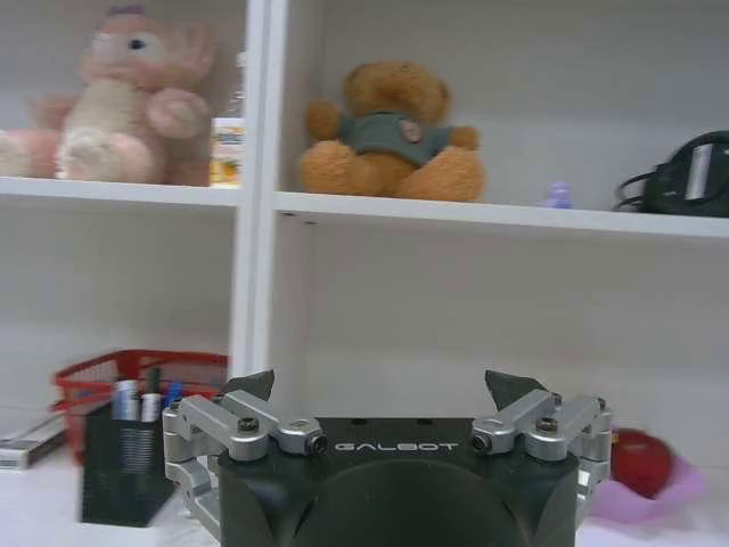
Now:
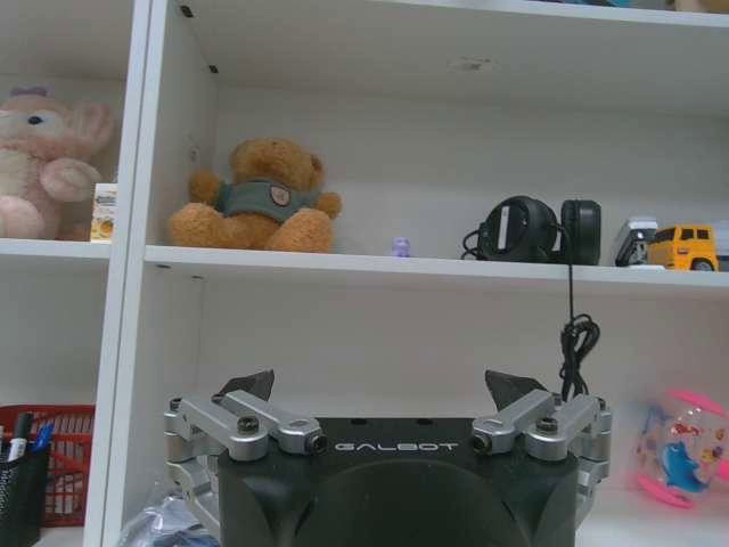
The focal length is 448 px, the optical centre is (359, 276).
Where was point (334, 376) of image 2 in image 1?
[453, 333]
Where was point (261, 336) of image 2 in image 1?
[375, 287]
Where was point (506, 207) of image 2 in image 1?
[706, 146]
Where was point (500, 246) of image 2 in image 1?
[692, 195]
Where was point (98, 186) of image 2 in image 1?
[216, 121]
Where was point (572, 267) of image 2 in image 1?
out of view
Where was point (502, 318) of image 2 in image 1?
[651, 276]
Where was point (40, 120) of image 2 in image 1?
[141, 44]
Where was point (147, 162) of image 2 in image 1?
[276, 92]
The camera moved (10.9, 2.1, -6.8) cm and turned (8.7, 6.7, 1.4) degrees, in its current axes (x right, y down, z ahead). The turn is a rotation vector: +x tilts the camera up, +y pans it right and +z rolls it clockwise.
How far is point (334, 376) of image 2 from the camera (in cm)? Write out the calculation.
In image 1: (453, 333)
Lens distortion: small
Corrected for the turn = (453, 333) rotated by (-8.7, -6.7, -1.4) degrees = (404, 401)
Parallax in x = 404 - 334 = 70 px
Pixels from centre = 404 - 359 = 45 px
Depth = (focal length * move right - pixels from centre * move ahead) / parallax = (448 * 10.9 - 45 * (-6.8)) / 70 = (4883.2 - (-306)) / 70 = 5189.2 / 70 = 74.1 cm
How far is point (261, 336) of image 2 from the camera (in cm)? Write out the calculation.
In image 1: (375, 287)
Lens distortion: small
Corrected for the turn = (375, 287) rotated by (-8.7, -6.7, -1.4) degrees = (323, 356)
Parallax in x = 323 - 261 = 62 px
Pixels from centre = 323 - 359 = -36 px
Depth = (focal length * move right - pixels from centre * move ahead) / parallax = (448 * 10.9 - (-36) * (-6.8)) / 62 = (4883.2 - 244.8) / 62 = 4638.4 / 62 = 74.8 cm
